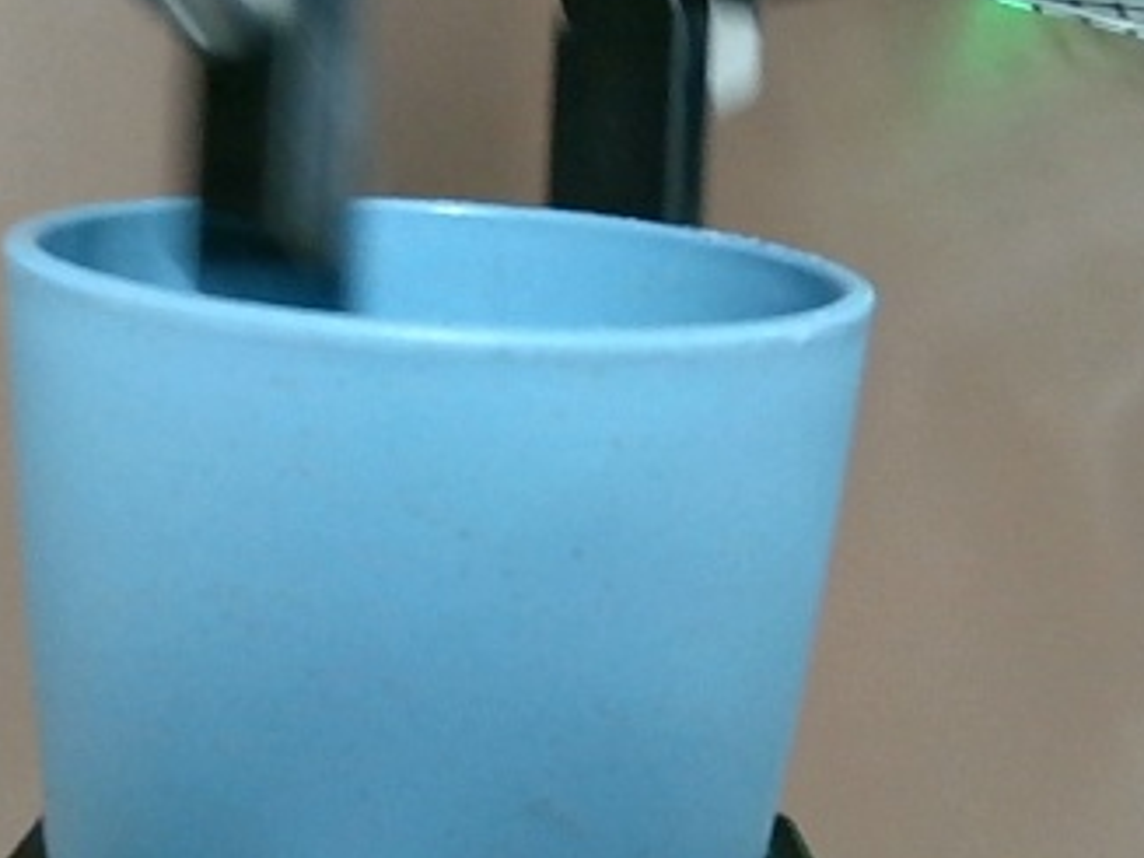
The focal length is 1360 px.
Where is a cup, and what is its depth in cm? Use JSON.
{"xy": [428, 583], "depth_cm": 9.7}
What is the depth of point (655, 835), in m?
0.112
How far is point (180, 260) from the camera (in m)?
0.143
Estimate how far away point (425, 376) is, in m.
0.092
